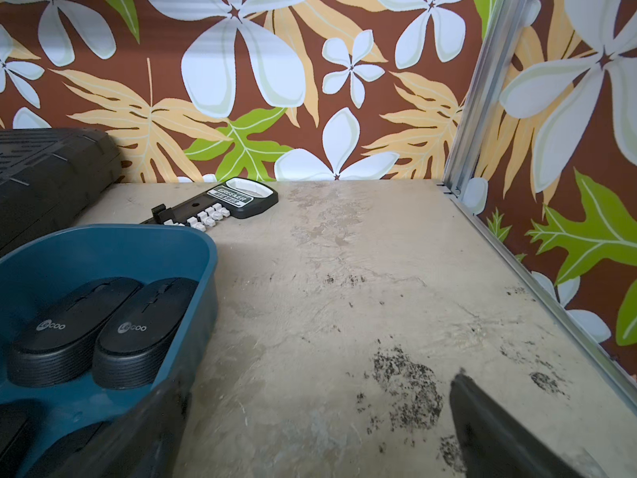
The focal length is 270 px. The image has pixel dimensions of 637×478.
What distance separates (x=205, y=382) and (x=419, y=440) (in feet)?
0.51

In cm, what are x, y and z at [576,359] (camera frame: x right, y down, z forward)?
(21.2, 9.2, 22.6)

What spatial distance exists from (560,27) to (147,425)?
1.655 ft

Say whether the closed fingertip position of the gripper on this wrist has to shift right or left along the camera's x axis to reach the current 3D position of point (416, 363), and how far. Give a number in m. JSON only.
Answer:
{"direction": "right", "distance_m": 0.080}

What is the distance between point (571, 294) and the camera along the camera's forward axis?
32.0cm

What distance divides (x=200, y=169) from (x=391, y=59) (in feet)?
1.19

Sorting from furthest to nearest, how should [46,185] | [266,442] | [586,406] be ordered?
[46,185] > [586,406] > [266,442]

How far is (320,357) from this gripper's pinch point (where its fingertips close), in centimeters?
12.8

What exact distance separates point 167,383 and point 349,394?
0.15m

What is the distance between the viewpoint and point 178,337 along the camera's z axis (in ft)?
0.50

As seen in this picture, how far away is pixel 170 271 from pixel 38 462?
0.458ft

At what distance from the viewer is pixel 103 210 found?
375mm

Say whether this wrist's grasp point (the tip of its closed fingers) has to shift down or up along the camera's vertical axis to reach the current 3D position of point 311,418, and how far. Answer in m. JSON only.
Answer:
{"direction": "down", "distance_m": 0.064}

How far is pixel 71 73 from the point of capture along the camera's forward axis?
38.8 centimetres

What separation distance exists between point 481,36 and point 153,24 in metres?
0.48

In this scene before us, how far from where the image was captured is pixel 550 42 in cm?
33.8

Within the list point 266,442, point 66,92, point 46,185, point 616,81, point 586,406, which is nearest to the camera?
point 266,442

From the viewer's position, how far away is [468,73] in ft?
1.43

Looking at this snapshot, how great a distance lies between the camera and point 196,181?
1.627 ft

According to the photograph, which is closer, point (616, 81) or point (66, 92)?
point (616, 81)

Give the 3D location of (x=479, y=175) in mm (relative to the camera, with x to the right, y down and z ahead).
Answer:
(284, -104, 480)

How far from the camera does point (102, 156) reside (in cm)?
39.8

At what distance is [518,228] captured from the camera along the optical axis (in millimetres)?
397

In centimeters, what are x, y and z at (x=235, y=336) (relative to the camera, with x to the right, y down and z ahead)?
(-7.1, 7.8, 22.8)

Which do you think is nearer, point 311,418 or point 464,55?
point 311,418

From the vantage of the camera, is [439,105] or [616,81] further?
[439,105]

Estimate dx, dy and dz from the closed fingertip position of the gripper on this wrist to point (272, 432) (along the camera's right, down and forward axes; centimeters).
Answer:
(-2.9, 6.9, 8.1)
